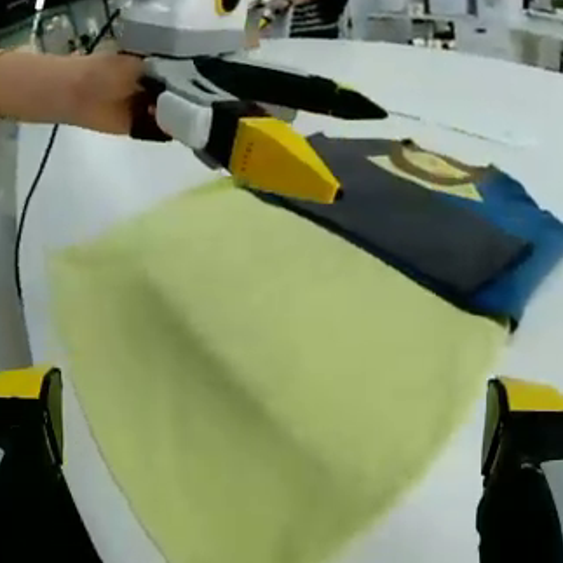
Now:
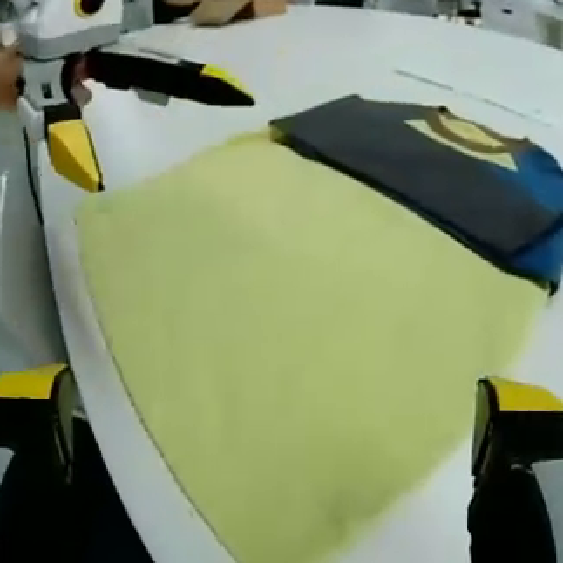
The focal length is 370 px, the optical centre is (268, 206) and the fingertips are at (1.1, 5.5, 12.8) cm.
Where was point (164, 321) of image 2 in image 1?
[128, 372]
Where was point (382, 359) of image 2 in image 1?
[335, 405]
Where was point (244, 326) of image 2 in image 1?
[202, 376]
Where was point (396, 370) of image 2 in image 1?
[349, 414]
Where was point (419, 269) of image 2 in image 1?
[373, 313]
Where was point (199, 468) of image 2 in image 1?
[161, 511]
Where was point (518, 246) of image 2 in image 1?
[479, 283]
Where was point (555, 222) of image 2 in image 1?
[519, 252]
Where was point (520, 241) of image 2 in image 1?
[481, 277]
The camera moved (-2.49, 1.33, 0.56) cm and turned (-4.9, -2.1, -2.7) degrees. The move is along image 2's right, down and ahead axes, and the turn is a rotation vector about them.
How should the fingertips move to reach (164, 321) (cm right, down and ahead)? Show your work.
Same point in image 1: (128, 372)
Lens distortion: too large to triangulate
Depth ≈ 22.9 cm
Right of the camera ≈ -6.8 cm
Down from the camera ≈ 7.6 cm
From the fingertips = (right, down, depth) - fingertips = (-6.8, 7.6, 22.9) - (1.1, 5.5, 12.8) = (-7.9, 2.1, 10.1) cm
Between the fingers? no
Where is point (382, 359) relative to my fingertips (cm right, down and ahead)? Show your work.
Same point in image 1: (335, 405)
Lens distortion: too large to triangulate
Depth ≈ 18.7 cm
Right of the camera ≈ 6.4 cm
Down from the camera ≈ 8.6 cm
From the fingertips = (right, down, depth) - fingertips = (6.4, 8.6, 18.7) - (1.1, 5.5, 12.8) = (5.3, 3.1, 5.9) cm
Between the fingers? no
